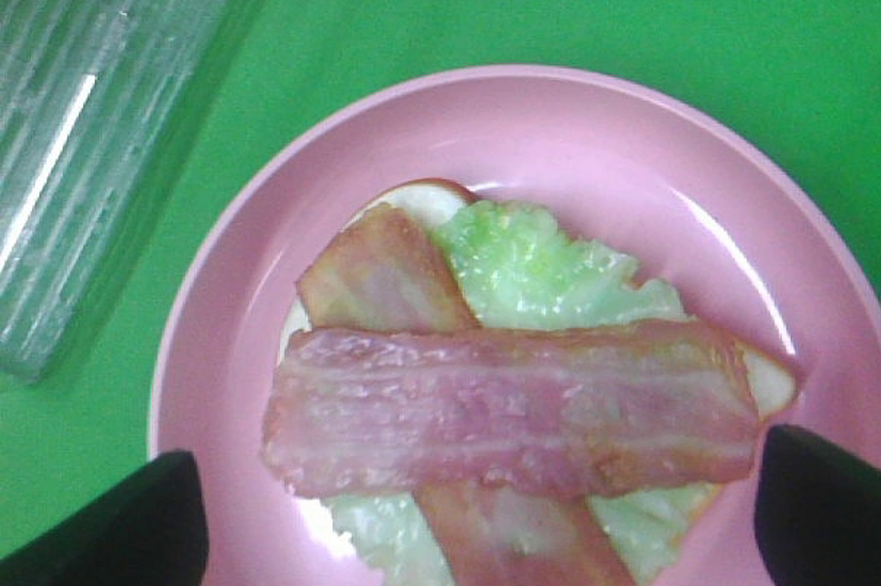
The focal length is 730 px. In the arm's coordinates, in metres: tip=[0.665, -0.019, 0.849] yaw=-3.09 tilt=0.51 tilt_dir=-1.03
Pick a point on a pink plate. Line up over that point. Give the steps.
Pink plate: at (639, 174)
Where the gripper would land: (532, 440)
Offset right in the picture ≈ 0.029 m
Offset up in the picture ≈ 0.074 m
Picture right, in the arm's axes = (cos(yaw), sin(yaw)) = (cos(-3.09), sin(-3.09)) = (-0.999, -0.052)
Picture up, in the arm's axes = (-sin(yaw), cos(yaw)) = (0.052, -0.999)
Move = offset right · picture right + offset up · picture up = 0.029 · (-0.999, -0.052) + 0.074 · (0.052, -0.999) = (-0.025, -0.075) m
New position = tip + move = (0.665, -0.019) + (-0.025, -0.075) = (0.640, -0.094) m
Distance to move = √((-0.025)² + (-0.075)²) = 0.079 m
Already lined up (within 0.02 m)? 0.079 ≥ 0.02, so no
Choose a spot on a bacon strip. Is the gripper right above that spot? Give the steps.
Bacon strip: at (610, 408)
Where the gripper would land: (532, 440)
Offset right in the picture ≈ 0.020 m
Offset up in the picture ≈ 0.008 m
Picture right, in the arm's axes = (cos(yaw), sin(yaw)) = (cos(-3.09), sin(-3.09)) = (-0.999, -0.052)
Picture up, in the arm's axes = (-sin(yaw), cos(yaw)) = (0.052, -0.999)
Move = offset right · picture right + offset up · picture up = 0.020 · (-0.999, -0.052) + 0.008 · (0.052, -0.999) = (-0.020, -0.009) m
New position = tip + move = (0.665, -0.019) + (-0.020, -0.009) = (0.645, -0.028) m
Distance to move = √((-0.020)² + (-0.009)²) = 0.022 m
Lined up (within 0.02 m)? 0.022 ≥ 0.02, so no
